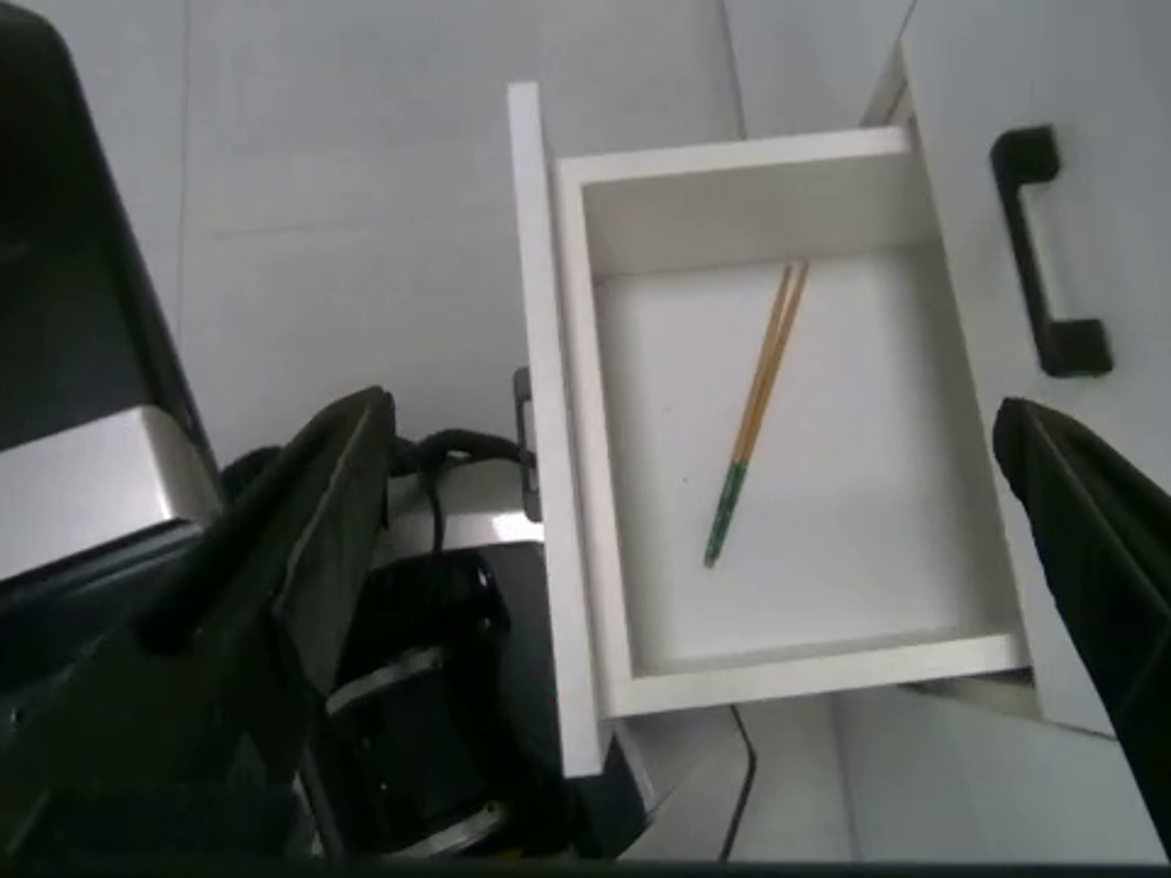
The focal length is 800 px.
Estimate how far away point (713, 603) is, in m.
0.561
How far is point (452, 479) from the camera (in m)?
0.767
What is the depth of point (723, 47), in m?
1.069
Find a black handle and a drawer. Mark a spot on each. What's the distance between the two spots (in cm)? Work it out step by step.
Black handle: pixel (1025, 159), depth ≈ 32.7 cm
Drawer: pixel (857, 596), depth ≈ 55.6 cm
Difference in the image plane ≈ 22.6 cm
Depth difference = 55.6 − 32.7 = 22.9 cm
Straight-line distance = √(difference in the image plane² + depth difference²) = √(22.6² + 22.9²) = 32.2 cm
